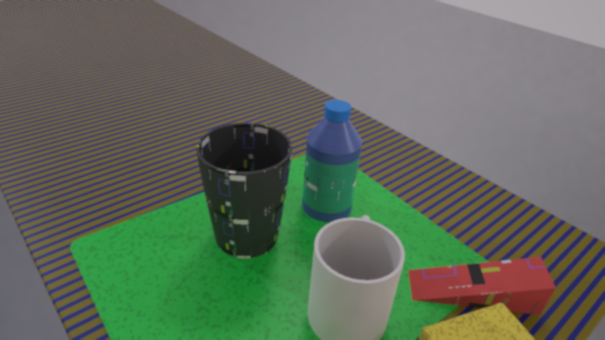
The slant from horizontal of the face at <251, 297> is 0 deg.
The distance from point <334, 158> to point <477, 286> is 8.0 inches.
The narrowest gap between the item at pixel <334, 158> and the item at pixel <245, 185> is 1.4 inches.
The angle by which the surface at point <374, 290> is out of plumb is 0 deg.
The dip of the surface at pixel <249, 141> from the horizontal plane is 86 deg.
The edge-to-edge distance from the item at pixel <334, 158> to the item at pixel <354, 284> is 2.7 inches.
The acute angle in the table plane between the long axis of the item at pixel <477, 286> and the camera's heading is 87 deg.
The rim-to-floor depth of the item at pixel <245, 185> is 4.9 inches.
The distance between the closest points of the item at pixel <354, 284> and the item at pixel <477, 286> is 1.3 inches.
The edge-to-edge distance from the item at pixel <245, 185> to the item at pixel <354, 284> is 2.7 inches.
